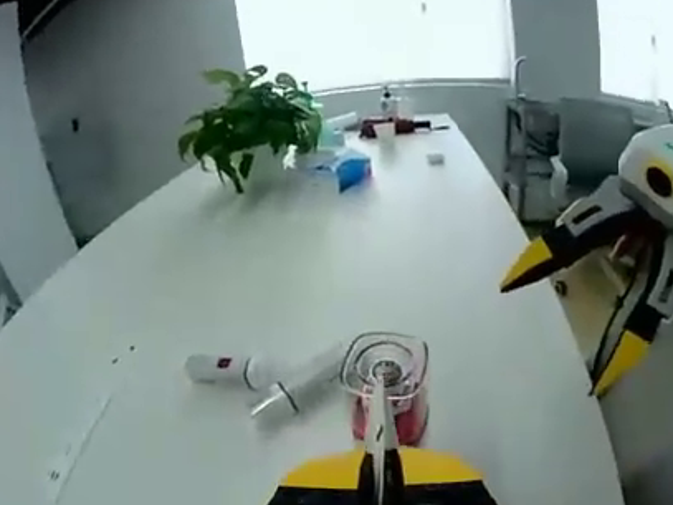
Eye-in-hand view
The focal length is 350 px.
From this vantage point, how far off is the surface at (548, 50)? 170.5 cm
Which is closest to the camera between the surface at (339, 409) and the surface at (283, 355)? The surface at (339, 409)
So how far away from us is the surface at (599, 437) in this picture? 21.8 cm
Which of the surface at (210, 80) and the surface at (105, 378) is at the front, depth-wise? The surface at (105, 378)
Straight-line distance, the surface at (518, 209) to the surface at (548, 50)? 114.0 cm
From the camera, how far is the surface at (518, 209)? 193.4 cm
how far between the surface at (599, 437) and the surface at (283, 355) 35.2 cm
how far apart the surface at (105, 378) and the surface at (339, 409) 34.5 cm
